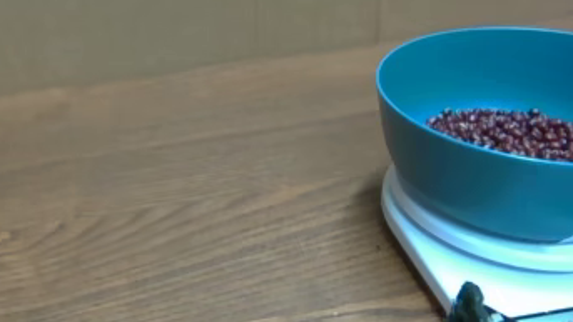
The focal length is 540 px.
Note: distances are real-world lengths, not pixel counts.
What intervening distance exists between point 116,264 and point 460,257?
0.675 feet

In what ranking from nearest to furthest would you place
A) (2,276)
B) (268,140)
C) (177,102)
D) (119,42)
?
1. (2,276)
2. (268,140)
3. (177,102)
4. (119,42)

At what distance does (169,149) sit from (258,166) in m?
0.082

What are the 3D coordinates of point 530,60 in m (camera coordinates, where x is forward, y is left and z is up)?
(0.396, -0.162, 0.069)

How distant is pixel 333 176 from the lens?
1.409 ft

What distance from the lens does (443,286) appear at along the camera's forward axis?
31.1 cm

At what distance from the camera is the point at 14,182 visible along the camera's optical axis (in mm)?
420

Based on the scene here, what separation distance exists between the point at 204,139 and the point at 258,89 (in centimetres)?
10.9

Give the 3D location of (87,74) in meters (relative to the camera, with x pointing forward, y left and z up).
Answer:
(0.578, 0.222, 0.097)

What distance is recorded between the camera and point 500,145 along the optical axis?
36.7 cm

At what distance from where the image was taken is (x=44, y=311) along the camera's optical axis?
309 mm

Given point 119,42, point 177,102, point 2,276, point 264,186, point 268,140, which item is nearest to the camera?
point 2,276

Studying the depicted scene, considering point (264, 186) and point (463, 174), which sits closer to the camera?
point (463, 174)

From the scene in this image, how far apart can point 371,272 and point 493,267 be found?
6.6 cm

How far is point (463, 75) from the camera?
404 mm

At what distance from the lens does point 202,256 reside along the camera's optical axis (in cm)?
35.3

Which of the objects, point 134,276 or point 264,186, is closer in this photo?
point 134,276

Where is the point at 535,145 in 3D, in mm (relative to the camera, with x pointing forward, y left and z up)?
(368, -152, 10)

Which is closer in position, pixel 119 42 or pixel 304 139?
pixel 304 139

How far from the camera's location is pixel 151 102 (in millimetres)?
538

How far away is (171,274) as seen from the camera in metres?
0.338

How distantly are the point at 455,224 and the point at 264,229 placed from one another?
12.2 cm

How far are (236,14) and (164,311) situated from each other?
379mm
